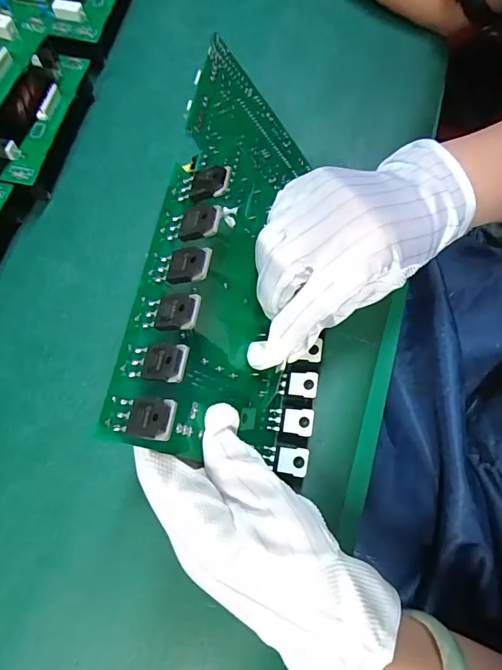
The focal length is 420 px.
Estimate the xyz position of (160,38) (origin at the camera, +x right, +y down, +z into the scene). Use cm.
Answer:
(-8.2, -26.6, 38.1)

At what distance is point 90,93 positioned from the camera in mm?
353

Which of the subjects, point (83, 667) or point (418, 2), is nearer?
point (83, 667)

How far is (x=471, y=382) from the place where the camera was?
398 millimetres

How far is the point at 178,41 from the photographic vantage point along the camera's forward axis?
1.256ft

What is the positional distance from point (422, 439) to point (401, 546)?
8.4 cm

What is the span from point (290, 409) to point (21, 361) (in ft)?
0.586

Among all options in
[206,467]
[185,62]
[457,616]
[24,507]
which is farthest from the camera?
[185,62]

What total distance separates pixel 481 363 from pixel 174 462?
0.317m

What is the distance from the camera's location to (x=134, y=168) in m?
0.335

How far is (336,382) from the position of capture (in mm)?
279

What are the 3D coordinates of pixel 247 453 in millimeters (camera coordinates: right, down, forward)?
(-2, 60, 213)

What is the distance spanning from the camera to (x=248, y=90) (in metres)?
0.263

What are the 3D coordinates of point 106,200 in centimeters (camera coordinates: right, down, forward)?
(-11.0, -10.2, 32.3)

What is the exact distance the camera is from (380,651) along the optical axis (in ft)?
0.595

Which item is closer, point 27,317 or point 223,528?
point 223,528

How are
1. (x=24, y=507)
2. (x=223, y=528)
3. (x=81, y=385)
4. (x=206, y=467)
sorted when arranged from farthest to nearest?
(x=81, y=385) → (x=24, y=507) → (x=206, y=467) → (x=223, y=528)

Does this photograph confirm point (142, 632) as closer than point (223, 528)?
No

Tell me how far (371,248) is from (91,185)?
0.749 feet

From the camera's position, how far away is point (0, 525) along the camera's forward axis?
241 mm

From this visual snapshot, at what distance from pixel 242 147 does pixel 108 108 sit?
0.164 m

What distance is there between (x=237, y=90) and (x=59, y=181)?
0.158 meters

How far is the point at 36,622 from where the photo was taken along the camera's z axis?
227 mm
